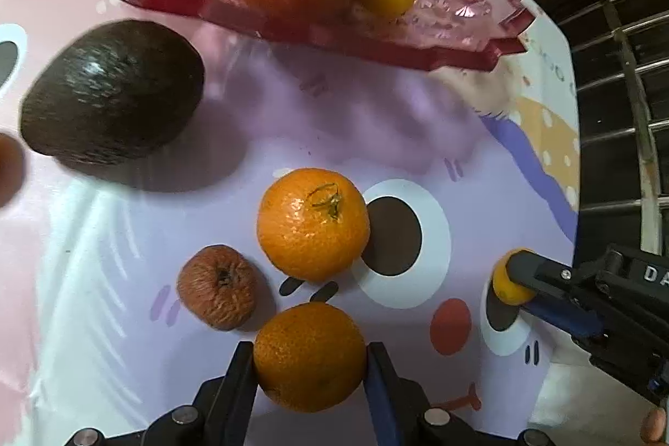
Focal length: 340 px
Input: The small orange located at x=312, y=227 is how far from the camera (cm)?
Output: about 12.0 centimeters
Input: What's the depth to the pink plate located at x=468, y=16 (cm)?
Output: about 13.6 centimeters
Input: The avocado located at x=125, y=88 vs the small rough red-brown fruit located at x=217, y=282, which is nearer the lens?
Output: the avocado
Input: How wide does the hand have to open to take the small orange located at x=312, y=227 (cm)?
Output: about 4.3 centimeters
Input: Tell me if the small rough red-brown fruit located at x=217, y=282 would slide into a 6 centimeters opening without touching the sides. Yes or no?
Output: yes
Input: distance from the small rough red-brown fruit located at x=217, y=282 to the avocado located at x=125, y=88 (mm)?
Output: about 75 millimeters
